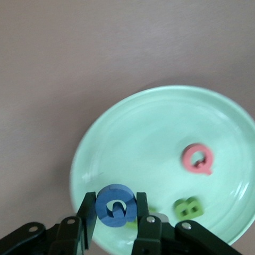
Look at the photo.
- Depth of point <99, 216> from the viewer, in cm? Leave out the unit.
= 14.3
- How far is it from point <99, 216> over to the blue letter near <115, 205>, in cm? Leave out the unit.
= 1.3
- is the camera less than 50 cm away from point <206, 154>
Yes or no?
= yes
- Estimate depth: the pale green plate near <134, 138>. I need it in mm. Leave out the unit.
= 216
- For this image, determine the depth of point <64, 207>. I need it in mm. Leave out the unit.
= 236
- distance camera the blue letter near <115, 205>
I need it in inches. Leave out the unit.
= 5.7
